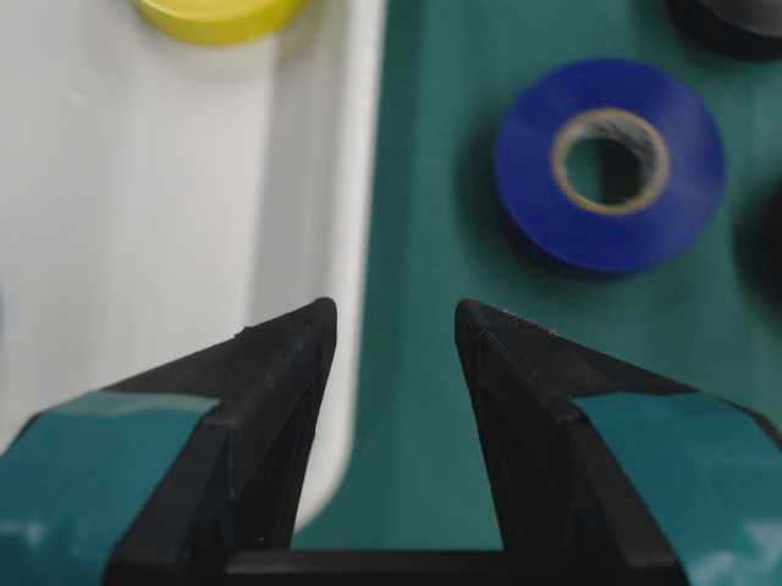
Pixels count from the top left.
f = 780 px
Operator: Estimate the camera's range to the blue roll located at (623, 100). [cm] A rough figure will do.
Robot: Roughly 26 cm.
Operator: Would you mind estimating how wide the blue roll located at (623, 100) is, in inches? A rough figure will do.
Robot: roughly 3 in
